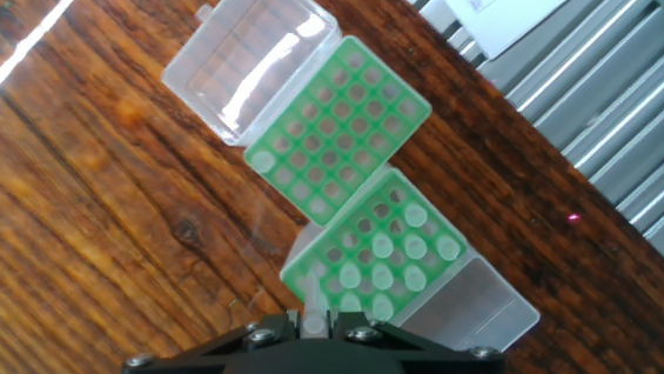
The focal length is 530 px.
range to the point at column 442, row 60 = 20.4 inches.
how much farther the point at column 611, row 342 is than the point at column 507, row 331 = 3.0 inches.
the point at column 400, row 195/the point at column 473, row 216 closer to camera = The point at column 400, row 195.
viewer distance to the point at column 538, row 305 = 21.6 inches.
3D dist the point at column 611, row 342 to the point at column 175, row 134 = 19.4 inches.
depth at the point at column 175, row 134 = 21.3 inches.
